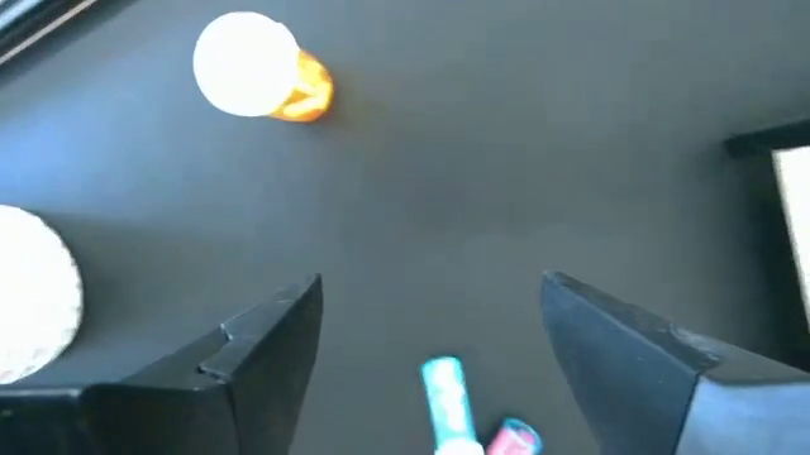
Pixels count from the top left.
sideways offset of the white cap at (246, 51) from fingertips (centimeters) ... 8.0 to the left
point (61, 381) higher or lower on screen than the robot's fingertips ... lower
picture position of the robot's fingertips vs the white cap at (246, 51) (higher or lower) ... lower
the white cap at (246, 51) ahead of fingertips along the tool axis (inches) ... 3.9
